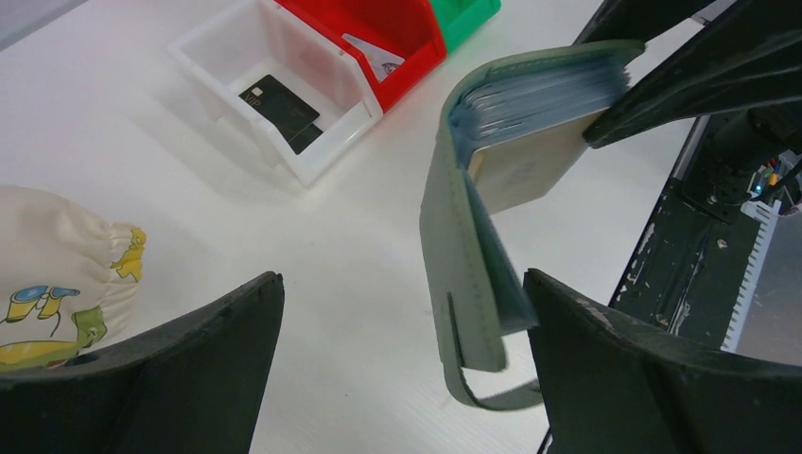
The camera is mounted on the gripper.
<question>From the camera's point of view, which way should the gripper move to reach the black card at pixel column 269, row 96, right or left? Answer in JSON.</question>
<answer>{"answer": "left"}</answer>
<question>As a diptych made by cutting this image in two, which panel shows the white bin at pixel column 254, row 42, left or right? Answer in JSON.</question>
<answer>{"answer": "left"}</answer>
